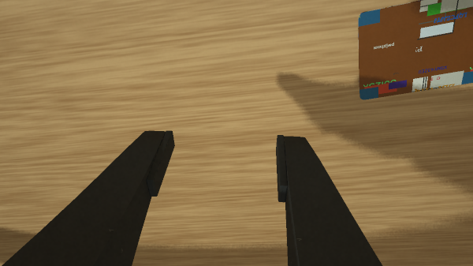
| the card at (430, 43) offset from the jaw tips along pointing direction | 8 cm |
| finger-to-point (232, 111) gap | 10 cm |
| hand lateral shift for the card at (430, 43) | 10 cm right |
| point (407, 245) approach-axis distance ahead of gripper | 9 cm |
| distance from fingertips to point (89, 46) | 12 cm |
